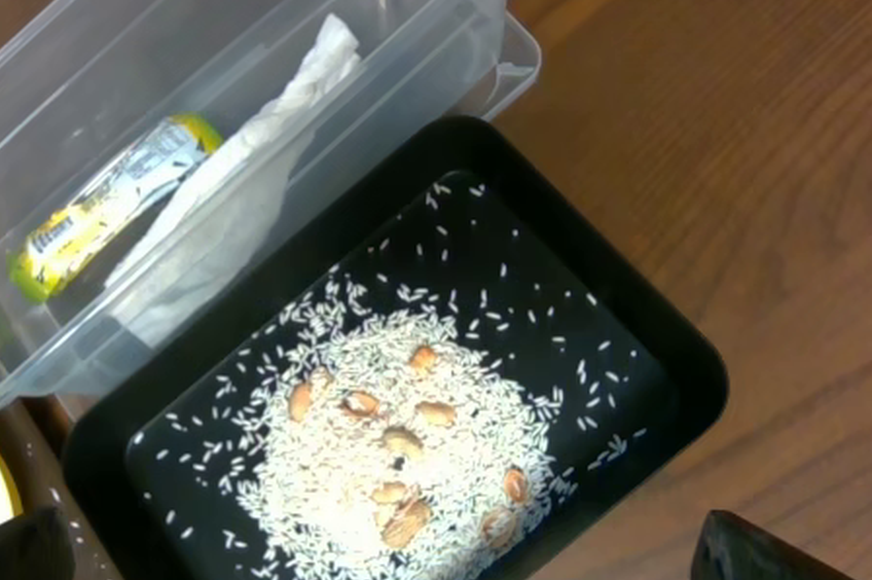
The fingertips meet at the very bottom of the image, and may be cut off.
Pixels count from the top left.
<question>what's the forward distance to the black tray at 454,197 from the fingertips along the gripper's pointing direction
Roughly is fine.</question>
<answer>about 26 cm</answer>
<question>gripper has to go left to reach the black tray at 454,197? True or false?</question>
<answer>false</answer>
